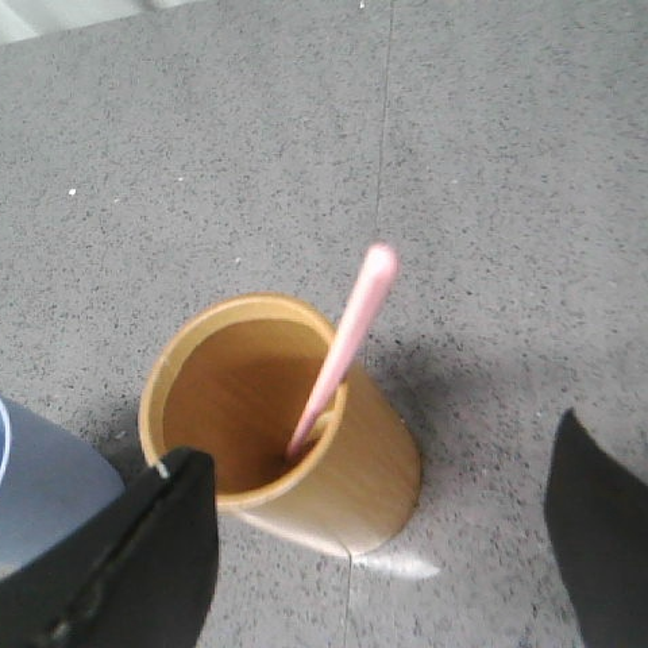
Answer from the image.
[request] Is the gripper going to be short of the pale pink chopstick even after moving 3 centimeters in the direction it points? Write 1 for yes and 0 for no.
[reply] 1
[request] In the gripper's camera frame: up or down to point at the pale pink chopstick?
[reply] Up, as the camera sees it.
